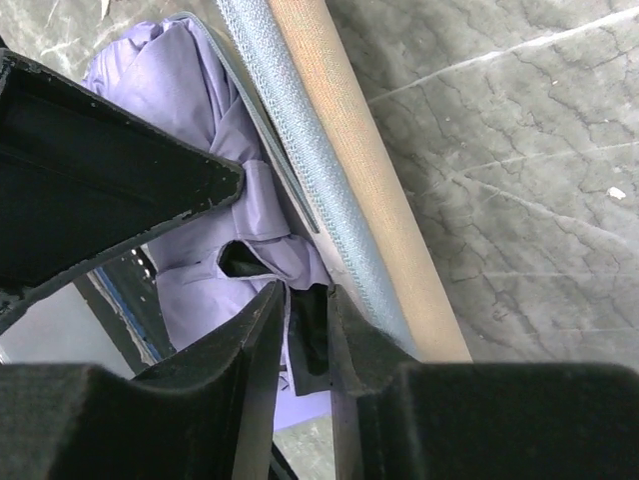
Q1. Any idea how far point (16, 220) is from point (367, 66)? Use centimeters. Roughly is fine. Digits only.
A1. 13

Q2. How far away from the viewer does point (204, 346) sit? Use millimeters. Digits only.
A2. 90

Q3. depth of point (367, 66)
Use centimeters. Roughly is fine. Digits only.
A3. 16

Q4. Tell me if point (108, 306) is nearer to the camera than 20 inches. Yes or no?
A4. yes

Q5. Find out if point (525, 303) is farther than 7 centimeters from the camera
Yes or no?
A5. yes

